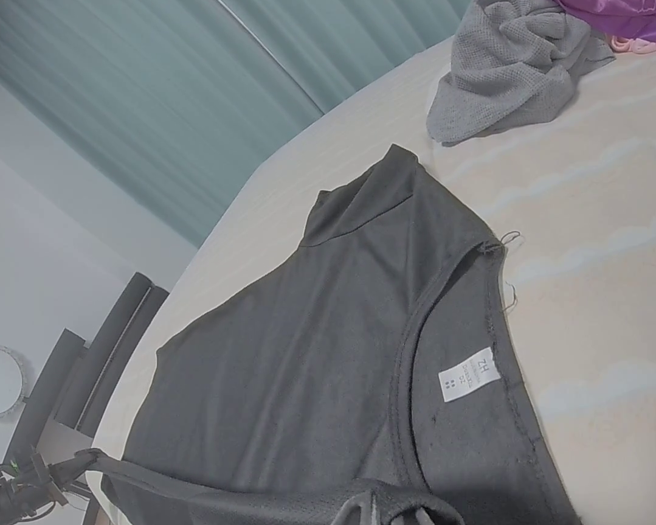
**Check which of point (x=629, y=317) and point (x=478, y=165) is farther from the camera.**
point (x=478, y=165)

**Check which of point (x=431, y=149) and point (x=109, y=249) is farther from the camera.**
point (x=109, y=249)

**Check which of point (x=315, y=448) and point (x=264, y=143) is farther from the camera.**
point (x=264, y=143)

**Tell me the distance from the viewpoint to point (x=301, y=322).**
~0.280 metres

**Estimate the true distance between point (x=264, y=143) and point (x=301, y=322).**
~1.792 metres

